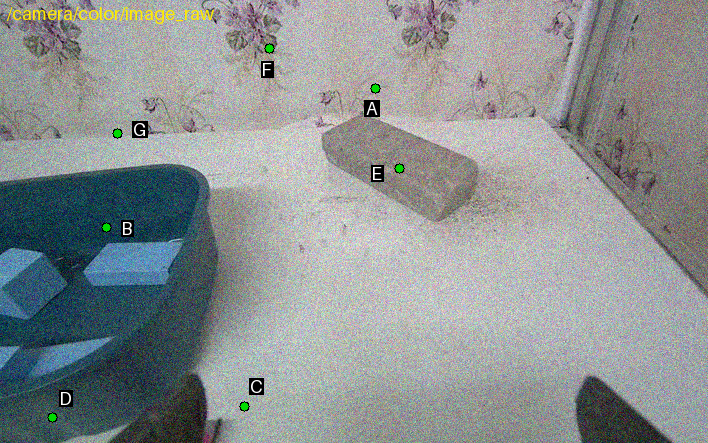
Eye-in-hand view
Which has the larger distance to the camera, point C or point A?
Point A.
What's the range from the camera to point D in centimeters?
Roughly 19.5 centimeters.
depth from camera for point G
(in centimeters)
Roughly 52.6 centimeters.
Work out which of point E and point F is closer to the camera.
Point E.
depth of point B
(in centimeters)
Roughly 31.9 centimeters.
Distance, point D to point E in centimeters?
Roughly 26.3 centimeters.
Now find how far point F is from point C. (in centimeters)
Roughly 39.7 centimeters.
